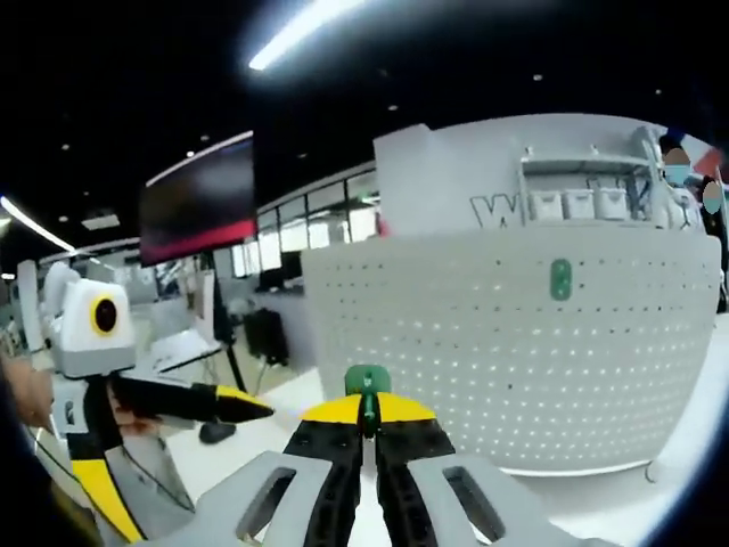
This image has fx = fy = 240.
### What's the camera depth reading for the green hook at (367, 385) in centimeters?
approximately 12 cm

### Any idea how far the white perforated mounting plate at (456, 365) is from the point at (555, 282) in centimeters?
approximately 16 cm

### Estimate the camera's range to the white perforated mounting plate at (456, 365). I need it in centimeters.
approximately 29 cm

